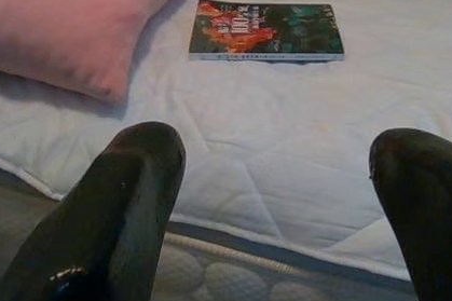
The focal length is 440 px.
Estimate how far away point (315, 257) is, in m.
0.399
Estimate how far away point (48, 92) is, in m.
0.498
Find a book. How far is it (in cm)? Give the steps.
Location: (271, 31)
Opposite edges: (193, 28), (338, 34)
Size in the image = √((338 - 193)² + (34 - 28)²) = 145 px
Actual size ≈ 19.4 cm
Distance from the camera = focal length · actual size / size in the image = 440 · 19.4 / 145 = 58.9 cm
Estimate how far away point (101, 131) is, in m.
0.465
